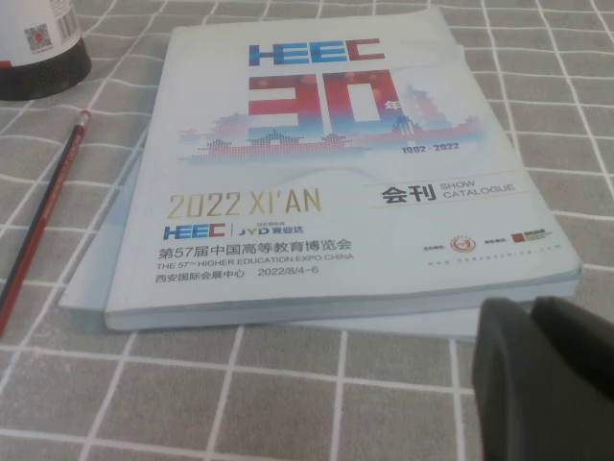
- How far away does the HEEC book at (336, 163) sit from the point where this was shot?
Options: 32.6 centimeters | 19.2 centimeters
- 32.6 centimeters
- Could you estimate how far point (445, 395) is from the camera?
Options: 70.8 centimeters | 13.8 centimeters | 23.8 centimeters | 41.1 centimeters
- 23.8 centimeters
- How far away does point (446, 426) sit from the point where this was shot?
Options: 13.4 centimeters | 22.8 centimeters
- 22.8 centimeters
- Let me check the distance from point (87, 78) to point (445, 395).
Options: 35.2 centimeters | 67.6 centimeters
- 35.2 centimeters
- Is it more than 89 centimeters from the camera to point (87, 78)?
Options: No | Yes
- No
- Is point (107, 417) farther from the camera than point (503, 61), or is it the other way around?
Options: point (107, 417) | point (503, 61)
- point (503, 61)
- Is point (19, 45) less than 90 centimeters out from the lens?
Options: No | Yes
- Yes
